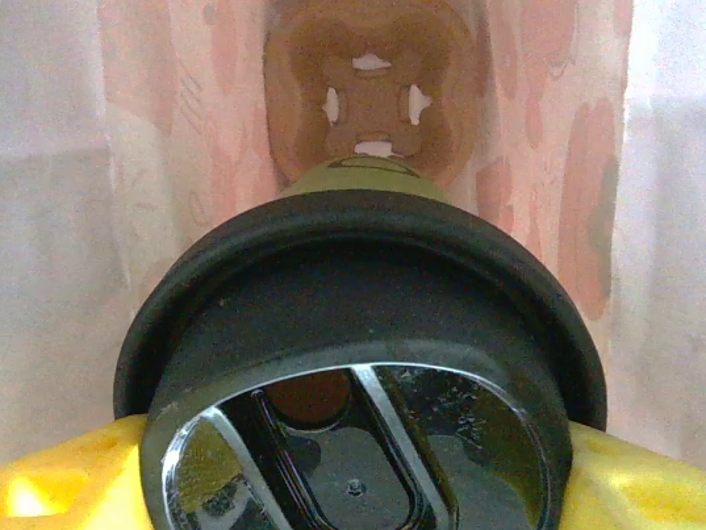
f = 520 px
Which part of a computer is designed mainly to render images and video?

The graphics card (GPU)

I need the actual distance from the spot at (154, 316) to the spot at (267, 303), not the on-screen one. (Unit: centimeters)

about 2.3 cm

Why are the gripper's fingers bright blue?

The gripper's fingers are actually yellow, not blue.

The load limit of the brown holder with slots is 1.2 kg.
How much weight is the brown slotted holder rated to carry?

The brown slotted holder is rated to carry 1.2 kg.

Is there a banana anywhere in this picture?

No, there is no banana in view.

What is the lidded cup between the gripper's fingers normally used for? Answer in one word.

Drinking

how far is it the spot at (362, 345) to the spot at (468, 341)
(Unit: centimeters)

about 1.5 cm

